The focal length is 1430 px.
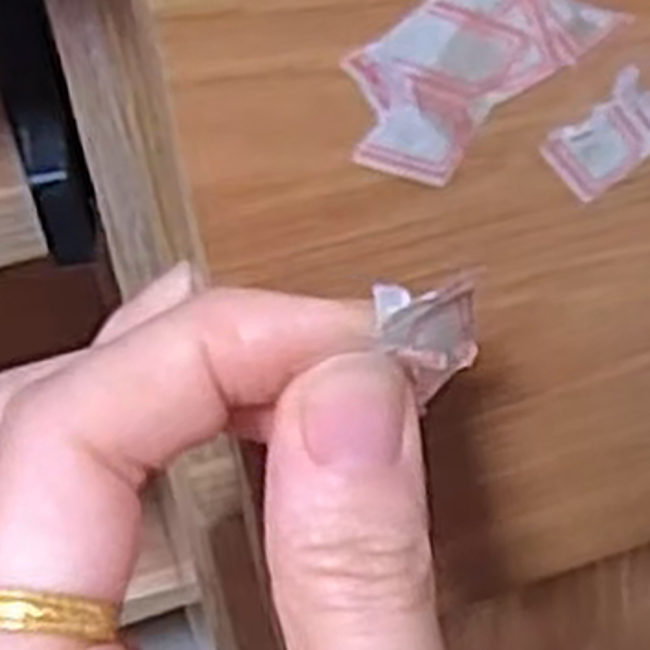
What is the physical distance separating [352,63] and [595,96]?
37 millimetres

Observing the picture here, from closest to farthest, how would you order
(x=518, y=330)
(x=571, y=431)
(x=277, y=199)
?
(x=277, y=199) → (x=518, y=330) → (x=571, y=431)

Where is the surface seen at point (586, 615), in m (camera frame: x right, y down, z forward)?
(0.066, 0.073, 0.356)

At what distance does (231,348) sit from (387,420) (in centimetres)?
2.2

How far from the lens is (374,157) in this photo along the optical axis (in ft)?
0.616

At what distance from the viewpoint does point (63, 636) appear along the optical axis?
6.23 inches

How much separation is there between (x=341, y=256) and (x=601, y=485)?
0.084 m

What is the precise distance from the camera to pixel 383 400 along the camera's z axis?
176 millimetres

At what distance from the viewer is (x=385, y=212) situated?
0.195m

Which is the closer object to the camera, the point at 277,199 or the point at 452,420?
the point at 277,199

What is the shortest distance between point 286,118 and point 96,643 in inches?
2.63

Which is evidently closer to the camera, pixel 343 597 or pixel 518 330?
pixel 343 597

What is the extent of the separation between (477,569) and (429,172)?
0.092 metres

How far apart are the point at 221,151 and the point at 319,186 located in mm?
15

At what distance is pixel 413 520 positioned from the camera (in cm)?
17.7

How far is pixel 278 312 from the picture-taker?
0.172 m

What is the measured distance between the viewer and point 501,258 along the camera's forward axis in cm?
20.9

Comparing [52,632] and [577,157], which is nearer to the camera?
[52,632]

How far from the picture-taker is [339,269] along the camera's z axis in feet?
0.652

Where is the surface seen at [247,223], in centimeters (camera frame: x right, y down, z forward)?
(-1.0, -1.3, 18.9)

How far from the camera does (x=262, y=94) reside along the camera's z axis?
177 mm

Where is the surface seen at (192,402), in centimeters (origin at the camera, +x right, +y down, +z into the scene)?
(-1.5, 0.9, 17.0)

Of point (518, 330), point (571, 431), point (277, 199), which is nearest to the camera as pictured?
point (277, 199)
